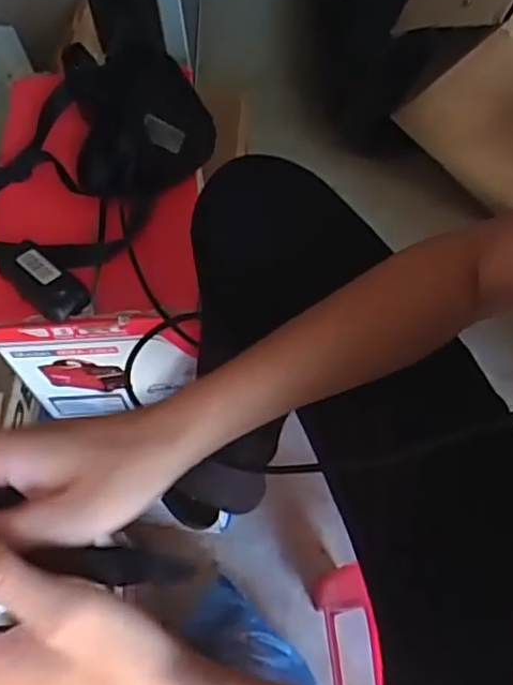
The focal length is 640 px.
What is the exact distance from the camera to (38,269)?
64.8 centimetres

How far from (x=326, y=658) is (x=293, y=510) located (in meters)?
0.228

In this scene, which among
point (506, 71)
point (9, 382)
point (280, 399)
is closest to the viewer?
point (280, 399)

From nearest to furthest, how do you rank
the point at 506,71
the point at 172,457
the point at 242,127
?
the point at 172,457
the point at 506,71
the point at 242,127

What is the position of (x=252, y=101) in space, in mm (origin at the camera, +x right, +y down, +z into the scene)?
(-12, -636, 1657)

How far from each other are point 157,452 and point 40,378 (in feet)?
1.580

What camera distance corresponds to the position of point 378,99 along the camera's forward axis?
5.345ft

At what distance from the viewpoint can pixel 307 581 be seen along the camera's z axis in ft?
3.571

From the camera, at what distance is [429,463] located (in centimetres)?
53.0

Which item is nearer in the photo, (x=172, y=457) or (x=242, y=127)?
(x=172, y=457)

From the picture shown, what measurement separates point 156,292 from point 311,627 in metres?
0.661

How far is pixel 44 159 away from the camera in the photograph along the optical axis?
0.733m

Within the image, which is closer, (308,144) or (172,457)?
(172,457)

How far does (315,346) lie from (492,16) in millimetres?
983

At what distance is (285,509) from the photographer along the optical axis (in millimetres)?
1117

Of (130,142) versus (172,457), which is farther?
(130,142)

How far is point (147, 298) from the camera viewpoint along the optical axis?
656mm

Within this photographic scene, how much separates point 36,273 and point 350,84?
127.9 centimetres

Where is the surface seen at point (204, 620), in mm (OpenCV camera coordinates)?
(-72, 378, 891)

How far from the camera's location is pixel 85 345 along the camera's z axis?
693 mm

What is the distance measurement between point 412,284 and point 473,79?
0.900 meters

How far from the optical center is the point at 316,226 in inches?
21.03

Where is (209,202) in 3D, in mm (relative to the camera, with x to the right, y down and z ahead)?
(-39, -117, 524)
